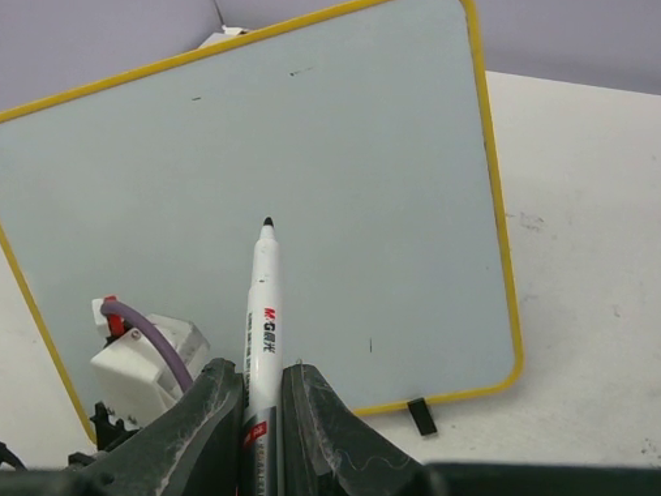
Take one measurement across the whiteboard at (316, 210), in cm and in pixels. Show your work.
True size ≈ 34.9 cm
Edges: (8, 255), (498, 185)
Size in pixels = sqrt((498 - 8)^2 + (255 - 185)^2) = 495 px
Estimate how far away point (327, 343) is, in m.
0.419
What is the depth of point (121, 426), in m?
0.352
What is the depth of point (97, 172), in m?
0.389
